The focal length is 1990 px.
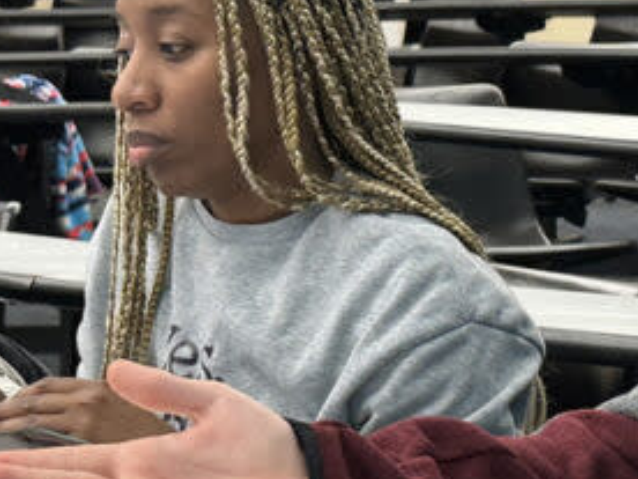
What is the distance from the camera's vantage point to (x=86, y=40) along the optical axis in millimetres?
7638

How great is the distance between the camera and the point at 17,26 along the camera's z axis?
7266 mm

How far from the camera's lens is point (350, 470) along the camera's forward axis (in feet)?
3.43

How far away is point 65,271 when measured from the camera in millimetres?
2467

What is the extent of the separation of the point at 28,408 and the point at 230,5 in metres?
0.40

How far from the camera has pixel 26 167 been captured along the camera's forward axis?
180 inches

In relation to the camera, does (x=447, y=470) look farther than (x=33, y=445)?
No

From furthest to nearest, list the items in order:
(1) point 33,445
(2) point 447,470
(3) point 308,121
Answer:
(3) point 308,121, (1) point 33,445, (2) point 447,470

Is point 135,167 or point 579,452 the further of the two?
point 135,167

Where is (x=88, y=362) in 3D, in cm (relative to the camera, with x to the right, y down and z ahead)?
(-21, 11, 186)

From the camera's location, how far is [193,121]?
1.66 m

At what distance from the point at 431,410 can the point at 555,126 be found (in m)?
1.78

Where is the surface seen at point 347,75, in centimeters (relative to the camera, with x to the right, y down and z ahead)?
(2, -14, 171)

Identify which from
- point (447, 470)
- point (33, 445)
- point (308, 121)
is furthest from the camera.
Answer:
point (308, 121)

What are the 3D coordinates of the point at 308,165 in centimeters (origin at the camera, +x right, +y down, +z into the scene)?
(-1, -6, 169)

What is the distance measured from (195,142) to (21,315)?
4.57 ft

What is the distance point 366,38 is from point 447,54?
285 centimetres

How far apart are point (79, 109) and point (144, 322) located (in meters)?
2.39

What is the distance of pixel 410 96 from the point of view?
3826 millimetres

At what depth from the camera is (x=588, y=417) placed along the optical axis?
1.24 meters

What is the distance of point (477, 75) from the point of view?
5343 millimetres

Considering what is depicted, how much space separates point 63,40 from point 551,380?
546 centimetres

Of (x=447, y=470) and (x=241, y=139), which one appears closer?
(x=447, y=470)
